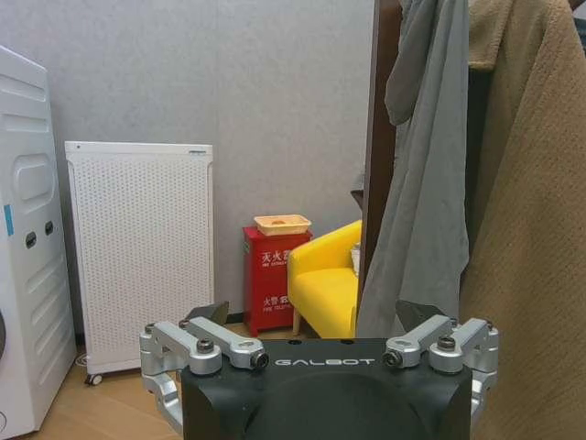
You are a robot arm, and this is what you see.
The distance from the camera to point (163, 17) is 1.33 meters.
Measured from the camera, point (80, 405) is 1.24 meters away.
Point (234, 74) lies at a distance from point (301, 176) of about 0.56 meters.
